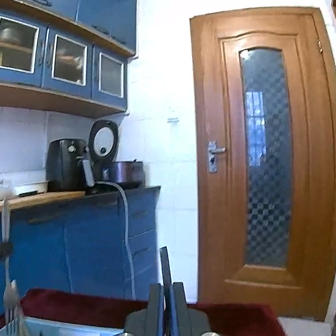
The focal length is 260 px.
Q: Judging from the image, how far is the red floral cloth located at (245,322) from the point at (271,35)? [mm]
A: 1522 mm
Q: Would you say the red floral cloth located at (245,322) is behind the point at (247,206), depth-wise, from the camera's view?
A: no
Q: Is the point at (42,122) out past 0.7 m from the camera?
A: yes
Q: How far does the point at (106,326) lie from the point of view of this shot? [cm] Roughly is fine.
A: 39 cm
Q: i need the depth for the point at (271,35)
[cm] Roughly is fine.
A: 131 cm
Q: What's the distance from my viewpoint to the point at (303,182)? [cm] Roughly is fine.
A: 125 cm
